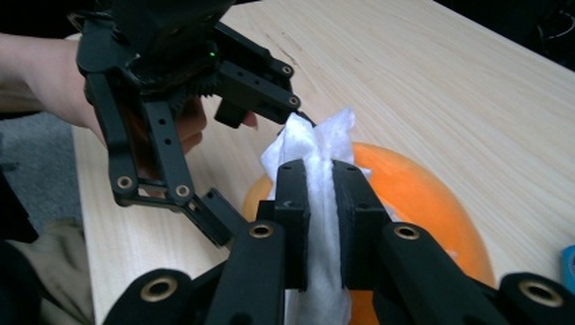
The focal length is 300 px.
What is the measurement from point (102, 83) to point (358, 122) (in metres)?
0.25

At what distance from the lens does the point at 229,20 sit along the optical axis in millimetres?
453

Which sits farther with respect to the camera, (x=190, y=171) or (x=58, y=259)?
(x=58, y=259)

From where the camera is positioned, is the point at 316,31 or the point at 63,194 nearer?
the point at 316,31

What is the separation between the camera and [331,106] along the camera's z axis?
33.2 cm

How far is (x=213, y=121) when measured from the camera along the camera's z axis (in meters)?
0.31

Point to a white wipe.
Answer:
(312, 144)

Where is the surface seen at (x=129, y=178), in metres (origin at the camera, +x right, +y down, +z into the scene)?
(-0.064, 0.006, 0.119)

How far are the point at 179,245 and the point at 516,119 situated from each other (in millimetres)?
373

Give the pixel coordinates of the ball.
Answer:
(422,203)

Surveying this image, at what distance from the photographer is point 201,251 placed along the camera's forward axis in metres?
0.22

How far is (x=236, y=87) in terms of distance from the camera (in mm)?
160

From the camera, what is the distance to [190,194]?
0.12 meters

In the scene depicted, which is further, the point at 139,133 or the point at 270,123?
the point at 270,123

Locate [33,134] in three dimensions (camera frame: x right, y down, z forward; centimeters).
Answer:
(-102.1, -11.2, 117.6)

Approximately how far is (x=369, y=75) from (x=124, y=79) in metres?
0.31

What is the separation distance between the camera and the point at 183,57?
148 millimetres

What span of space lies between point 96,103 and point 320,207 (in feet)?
0.34

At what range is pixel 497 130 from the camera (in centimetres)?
31.8
